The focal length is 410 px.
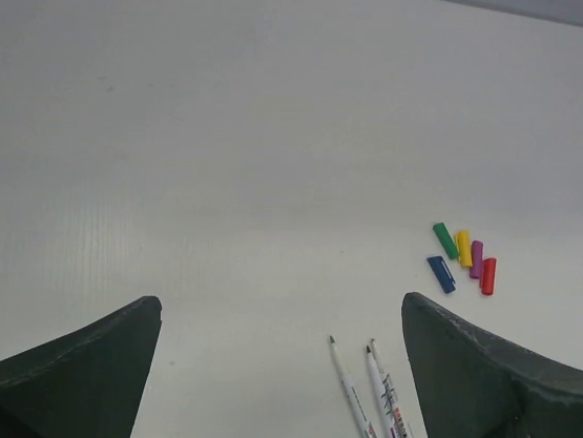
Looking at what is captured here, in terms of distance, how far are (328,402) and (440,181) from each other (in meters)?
0.278

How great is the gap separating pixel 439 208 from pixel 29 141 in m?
0.416

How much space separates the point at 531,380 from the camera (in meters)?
0.070

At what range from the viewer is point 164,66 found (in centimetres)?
43.9

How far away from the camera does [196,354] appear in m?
0.339

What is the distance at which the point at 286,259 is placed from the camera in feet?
1.278

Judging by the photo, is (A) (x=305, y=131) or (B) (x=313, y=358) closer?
(B) (x=313, y=358)

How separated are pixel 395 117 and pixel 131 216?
1.046ft

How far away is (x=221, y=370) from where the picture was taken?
0.338 m

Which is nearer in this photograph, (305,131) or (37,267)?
(37,267)

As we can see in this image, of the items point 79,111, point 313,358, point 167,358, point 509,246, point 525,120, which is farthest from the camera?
point 525,120

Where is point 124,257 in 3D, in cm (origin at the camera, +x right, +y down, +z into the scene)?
(-14.4, 3.4, 35.5)

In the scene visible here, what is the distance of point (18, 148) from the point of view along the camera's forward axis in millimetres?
368

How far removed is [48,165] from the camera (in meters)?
0.369

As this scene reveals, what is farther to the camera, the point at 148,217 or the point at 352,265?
the point at 352,265

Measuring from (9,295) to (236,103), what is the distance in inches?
10.79

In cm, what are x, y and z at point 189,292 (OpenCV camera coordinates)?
(-8.9, 6.4, 35.7)

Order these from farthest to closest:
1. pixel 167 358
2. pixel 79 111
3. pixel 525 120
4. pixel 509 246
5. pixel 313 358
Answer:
pixel 525 120, pixel 509 246, pixel 79 111, pixel 313 358, pixel 167 358

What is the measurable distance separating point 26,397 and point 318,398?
12.19 inches

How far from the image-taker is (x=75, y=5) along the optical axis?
0.440 metres

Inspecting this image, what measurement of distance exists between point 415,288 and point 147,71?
35.6 cm

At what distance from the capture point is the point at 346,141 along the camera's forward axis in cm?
46.0

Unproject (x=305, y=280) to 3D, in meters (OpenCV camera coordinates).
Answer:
(0.013, 0.059, 0.387)
